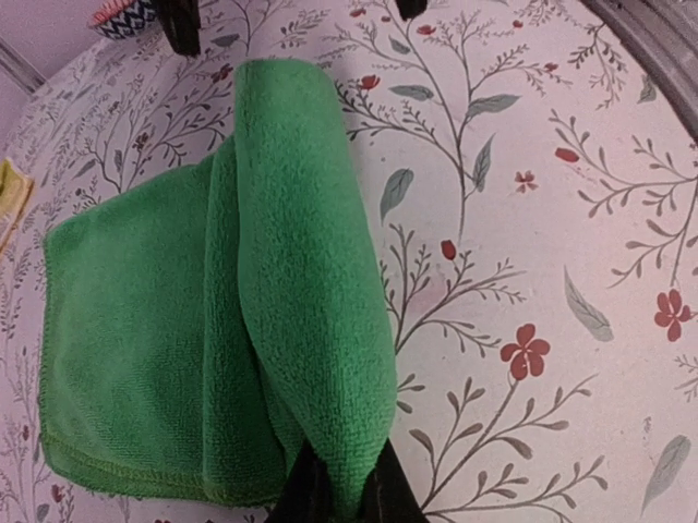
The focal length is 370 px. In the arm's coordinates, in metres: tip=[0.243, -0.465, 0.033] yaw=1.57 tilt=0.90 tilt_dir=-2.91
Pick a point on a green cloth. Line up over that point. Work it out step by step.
Green cloth: pixel (216, 326)
Where the gripper would land: (369, 437)
Error right in the image ≈ -0.046 m
Error up in the image ≈ 0.036 m
Image right, in the arm's axes = (cos(yaw), sin(yaw)) = (cos(1.57), sin(1.57)) = (0.001, 1.000)
Image up, in the arm's axes = (-sin(yaw), cos(yaw)) = (-1.000, 0.001)
Move = error right × image right + error up × image up = -0.046 × (0.001, 1.000) + 0.036 × (-1.000, 0.001) = (-0.036, -0.046) m
Goal = tip + move = (0.243, -0.465) + (-0.036, -0.046) = (0.207, -0.511) m
Length of the move = √((-0.036)² + (-0.046)²) = 0.058 m
Lined up before moving (within 0.02 m)? 0.058 ≥ 0.02, so no
